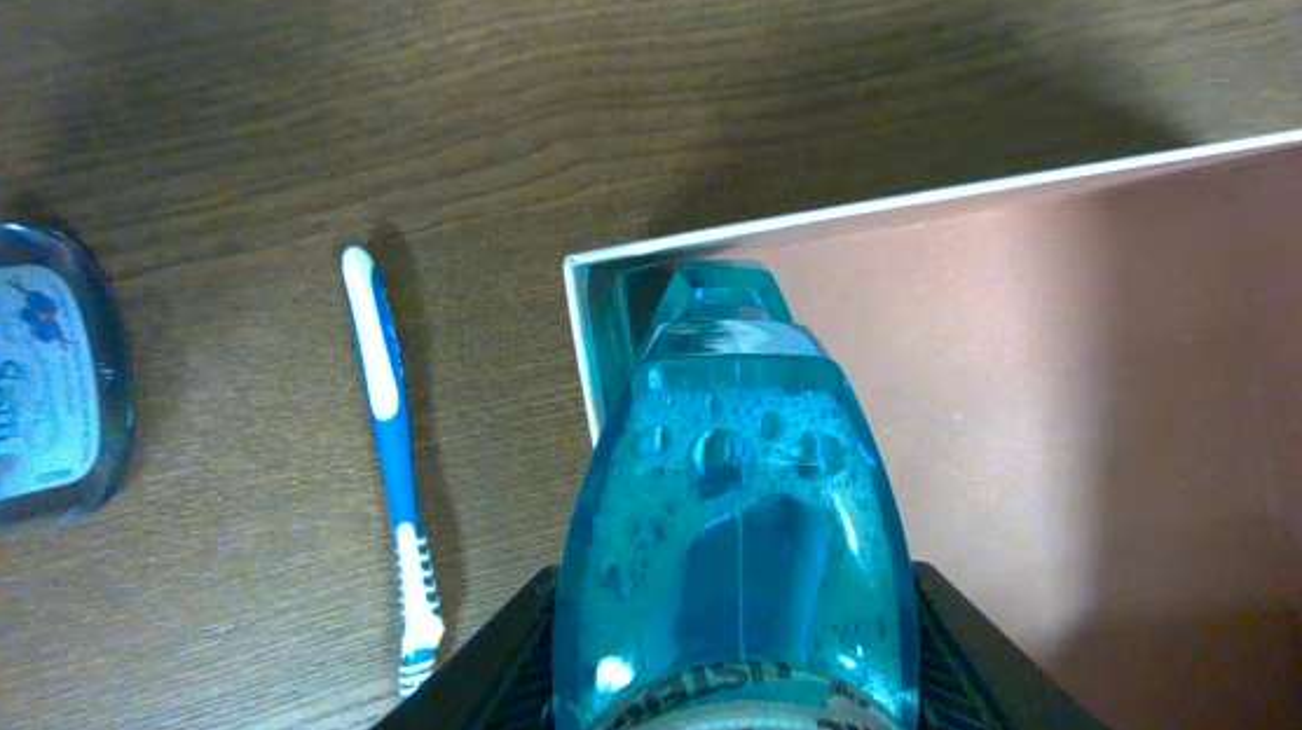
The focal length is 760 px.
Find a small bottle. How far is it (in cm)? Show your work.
Pixel: (64, 377)
Edge pixels: (63, 235), (63, 520)
Span in the image = 520 - 235 = 285 px
Real span ~ 8.0 cm
Depth = focal length * real span / span in the image = 760 * 8.0 / 285 = 21.3 cm
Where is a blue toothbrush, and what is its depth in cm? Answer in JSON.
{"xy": [359, 272], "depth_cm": 21.3}
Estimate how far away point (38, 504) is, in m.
0.19
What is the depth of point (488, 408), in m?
0.23
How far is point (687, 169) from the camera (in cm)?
22.5
